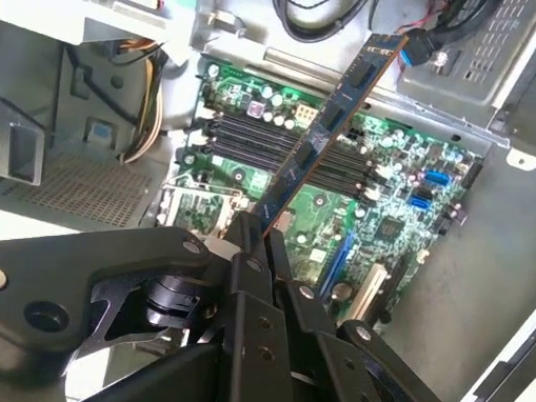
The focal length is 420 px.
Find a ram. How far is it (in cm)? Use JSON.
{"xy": [326, 133], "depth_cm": 14.8}
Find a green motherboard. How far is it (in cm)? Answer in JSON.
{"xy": [384, 222], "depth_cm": 37.4}
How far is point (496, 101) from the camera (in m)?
0.204
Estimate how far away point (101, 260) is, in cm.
8.8
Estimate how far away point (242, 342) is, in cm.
8.2
